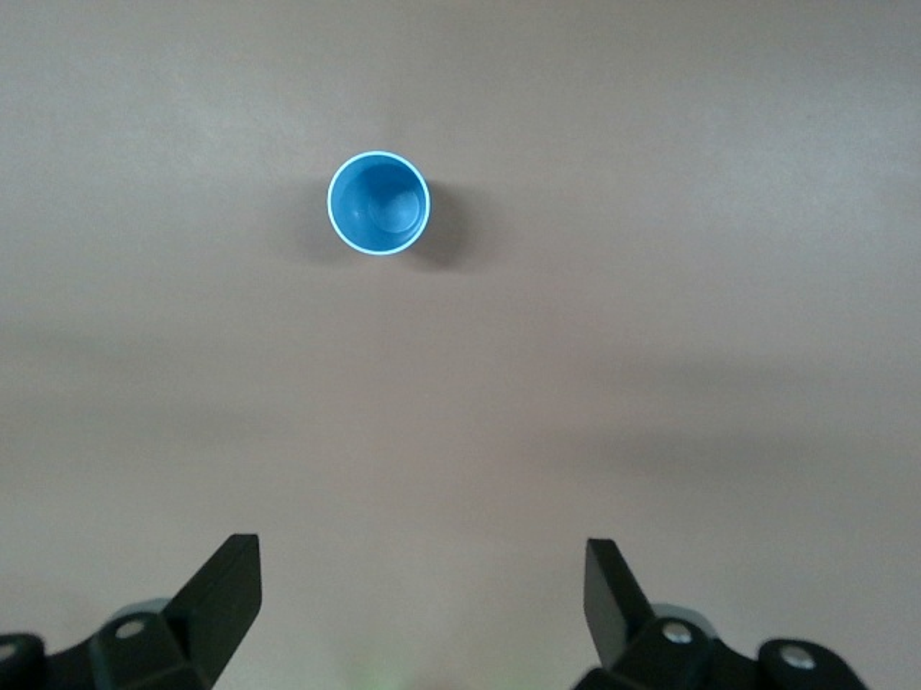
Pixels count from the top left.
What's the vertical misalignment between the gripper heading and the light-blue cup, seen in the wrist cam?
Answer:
up: 6 inches
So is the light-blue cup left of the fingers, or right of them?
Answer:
left
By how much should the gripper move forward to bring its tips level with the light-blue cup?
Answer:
15 inches
